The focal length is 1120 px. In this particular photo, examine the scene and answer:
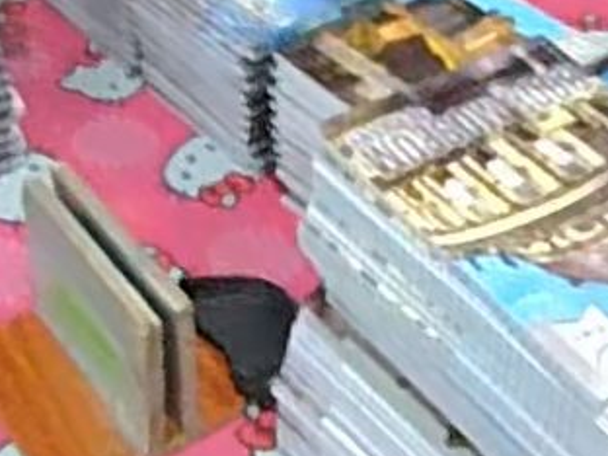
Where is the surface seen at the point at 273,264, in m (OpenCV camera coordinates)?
(-0.020, 0.025, 0.786)

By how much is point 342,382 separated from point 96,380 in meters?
0.171

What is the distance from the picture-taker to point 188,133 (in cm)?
90.5

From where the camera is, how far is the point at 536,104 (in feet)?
1.784

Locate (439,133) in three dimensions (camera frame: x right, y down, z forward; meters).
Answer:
(0.065, -0.045, 0.528)

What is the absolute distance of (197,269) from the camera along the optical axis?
0.780 meters

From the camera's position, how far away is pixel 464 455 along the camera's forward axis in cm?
53.5

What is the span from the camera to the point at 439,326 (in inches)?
19.20

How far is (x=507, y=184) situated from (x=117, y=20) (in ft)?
1.673

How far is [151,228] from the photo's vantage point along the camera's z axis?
2.657 feet

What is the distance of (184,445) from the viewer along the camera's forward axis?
2.216ft

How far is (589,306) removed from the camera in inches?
17.50

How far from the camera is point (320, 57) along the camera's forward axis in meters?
0.771

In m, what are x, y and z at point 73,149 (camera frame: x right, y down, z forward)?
(-0.174, -0.060, 0.875)

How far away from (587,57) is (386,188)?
36.5cm
